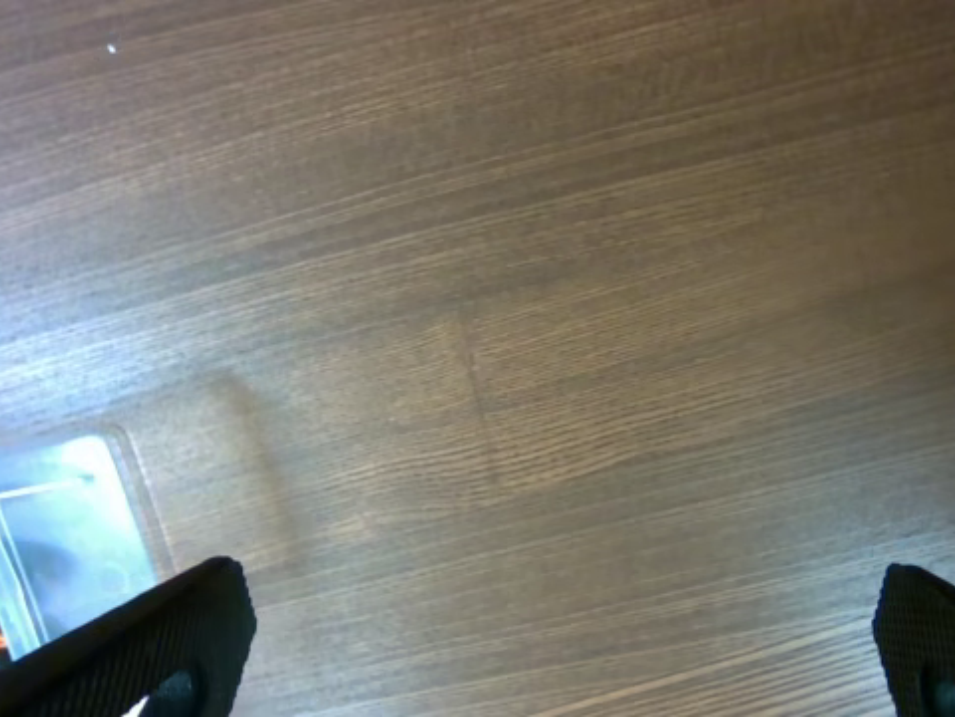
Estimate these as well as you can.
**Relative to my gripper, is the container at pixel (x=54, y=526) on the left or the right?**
left

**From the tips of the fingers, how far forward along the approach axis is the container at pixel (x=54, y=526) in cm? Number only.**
19.8

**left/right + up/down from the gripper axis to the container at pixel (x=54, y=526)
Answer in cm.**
left by 27.3 / down by 15.3

